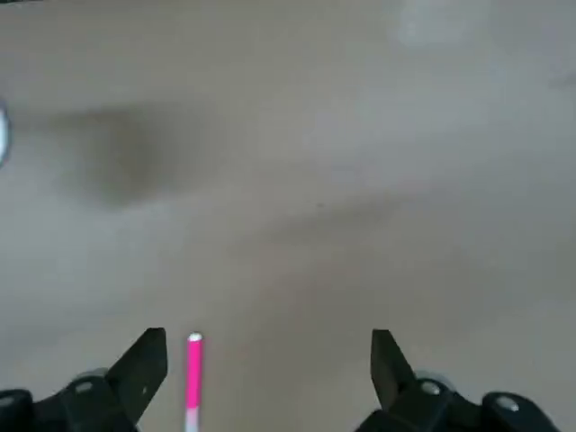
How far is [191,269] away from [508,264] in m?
0.484

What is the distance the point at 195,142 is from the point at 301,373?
34.6 centimetres

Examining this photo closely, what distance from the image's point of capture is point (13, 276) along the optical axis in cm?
40.6

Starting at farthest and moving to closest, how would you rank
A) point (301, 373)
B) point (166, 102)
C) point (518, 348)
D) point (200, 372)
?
1. point (518, 348)
2. point (301, 373)
3. point (200, 372)
4. point (166, 102)

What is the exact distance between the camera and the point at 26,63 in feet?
1.280

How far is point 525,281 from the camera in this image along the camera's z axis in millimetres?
560

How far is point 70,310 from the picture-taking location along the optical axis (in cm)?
42.2

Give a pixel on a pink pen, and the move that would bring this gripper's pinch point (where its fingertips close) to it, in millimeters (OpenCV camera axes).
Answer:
[193,377], offset (-117, 152, 294)

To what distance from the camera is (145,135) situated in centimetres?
42.3

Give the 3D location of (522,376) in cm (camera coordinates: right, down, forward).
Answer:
(38.7, 25.9, 57.4)

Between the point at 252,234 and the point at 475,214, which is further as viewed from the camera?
the point at 475,214

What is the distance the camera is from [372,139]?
0.485 meters

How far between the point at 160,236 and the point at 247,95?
209 millimetres

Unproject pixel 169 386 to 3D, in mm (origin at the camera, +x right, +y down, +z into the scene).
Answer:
(-157, 217, 454)

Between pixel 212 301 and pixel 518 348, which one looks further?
pixel 518 348

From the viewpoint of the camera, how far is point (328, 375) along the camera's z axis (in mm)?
500

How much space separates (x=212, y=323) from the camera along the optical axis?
459 millimetres

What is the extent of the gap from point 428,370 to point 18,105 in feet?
2.136
